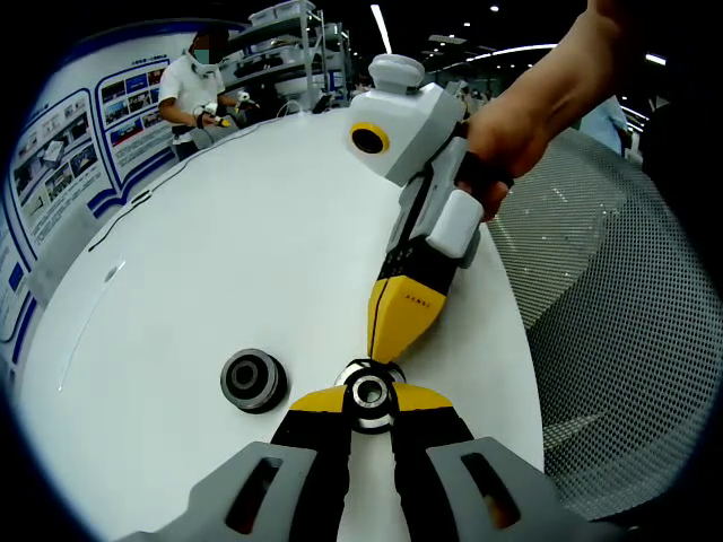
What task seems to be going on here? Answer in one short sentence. Two grippers seem to be handling a small round part together.
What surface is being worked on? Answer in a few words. A smooth white tabletop
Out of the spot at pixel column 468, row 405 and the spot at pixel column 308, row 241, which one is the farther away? The spot at pixel column 308, row 241
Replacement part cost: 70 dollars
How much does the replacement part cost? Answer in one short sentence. The replacement part costs 70 dollars.
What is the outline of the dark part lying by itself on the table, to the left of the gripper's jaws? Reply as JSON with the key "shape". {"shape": "round"}
